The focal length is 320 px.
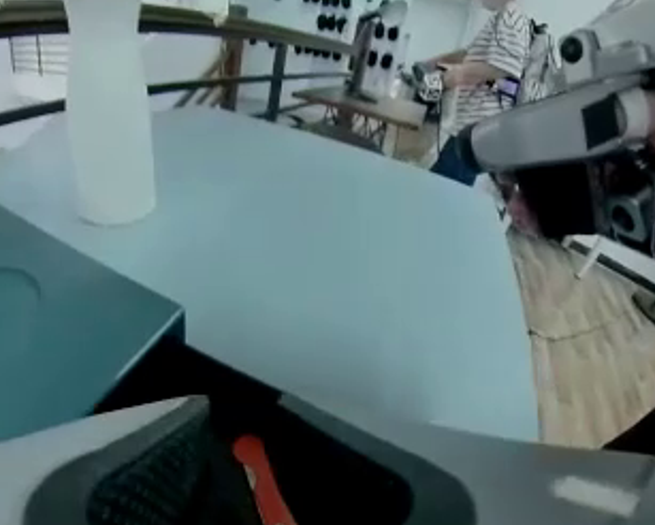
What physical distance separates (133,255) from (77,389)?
0.192 meters

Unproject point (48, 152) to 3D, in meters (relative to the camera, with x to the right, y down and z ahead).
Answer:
(-0.464, -0.189, 0.395)

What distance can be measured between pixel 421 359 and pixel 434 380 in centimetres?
2.1

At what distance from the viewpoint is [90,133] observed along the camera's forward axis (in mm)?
231

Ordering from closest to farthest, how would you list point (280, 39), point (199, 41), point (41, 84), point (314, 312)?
1. point (314, 312)
2. point (280, 39)
3. point (199, 41)
4. point (41, 84)

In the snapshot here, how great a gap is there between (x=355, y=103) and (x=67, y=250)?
62.40 inches

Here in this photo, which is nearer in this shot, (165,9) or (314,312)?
(314,312)

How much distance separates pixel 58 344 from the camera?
0.114m

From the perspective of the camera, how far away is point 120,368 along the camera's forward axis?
0.120 meters

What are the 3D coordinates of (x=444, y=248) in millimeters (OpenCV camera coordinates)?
(159, -18, 447)

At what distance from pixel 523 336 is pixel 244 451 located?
312 millimetres

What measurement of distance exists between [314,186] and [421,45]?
17.457ft

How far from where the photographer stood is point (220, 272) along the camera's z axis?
0.287 meters

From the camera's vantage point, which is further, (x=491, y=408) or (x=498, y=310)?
(x=498, y=310)

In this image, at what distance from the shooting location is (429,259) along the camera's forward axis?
0.411 meters

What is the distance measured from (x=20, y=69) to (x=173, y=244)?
748.8 cm

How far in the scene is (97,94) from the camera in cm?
21.7

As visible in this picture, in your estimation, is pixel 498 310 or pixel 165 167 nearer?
pixel 498 310

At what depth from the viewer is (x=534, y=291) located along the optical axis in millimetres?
2063

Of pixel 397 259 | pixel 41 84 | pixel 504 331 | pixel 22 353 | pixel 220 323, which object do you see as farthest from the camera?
pixel 41 84

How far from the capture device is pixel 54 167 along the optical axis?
359 mm

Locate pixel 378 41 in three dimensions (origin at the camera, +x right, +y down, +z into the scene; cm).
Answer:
(86.5, -305.5, 409.2)

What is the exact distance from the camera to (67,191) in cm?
31.8
